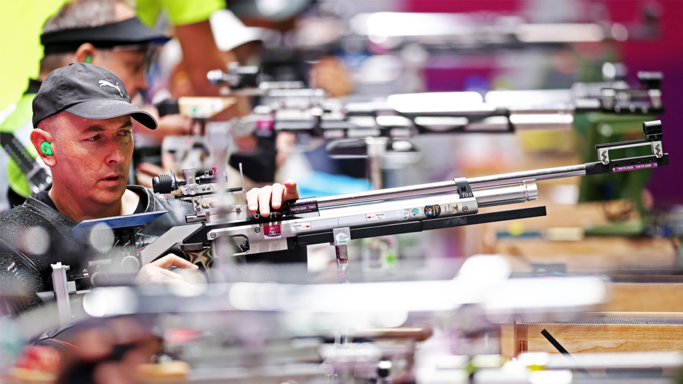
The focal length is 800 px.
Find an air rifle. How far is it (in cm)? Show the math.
Location: (376, 207)
Endpoints: (143, 251), (667, 161)
Size in pixels = sqrt((667 - 143)^2 + (251 - 161)^2) = 532 px
Physical size: about 89.6 cm
Distance from the camera = focal length * physical size / size in pixels = 800 * 89.6 / 532 = 134.7 cm
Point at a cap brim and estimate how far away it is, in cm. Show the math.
Location: (111, 111)
Endpoints: (64, 109), (153, 117)
Size in pixels = sqrt((153 - 64)^2 + (117 - 109)^2) = 89 px
Physical size: about 15.1 cm
Distance from the camera = focal length * physical size / size in pixels = 800 * 15.1 / 89 = 135.7 cm
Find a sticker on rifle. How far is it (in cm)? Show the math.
Location: (634, 167)
Endpoints: (612, 170), (656, 165)
Size in pixels = sqrt((656 - 612)^2 + (170 - 165)^2) = 44 px
Physical size: about 7.6 cm
Distance from the camera = focal length * physical size / size in pixels = 800 * 7.6 / 44 = 138.2 cm
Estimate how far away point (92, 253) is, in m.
1.296
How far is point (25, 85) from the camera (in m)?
1.677
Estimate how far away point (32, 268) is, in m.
1.340
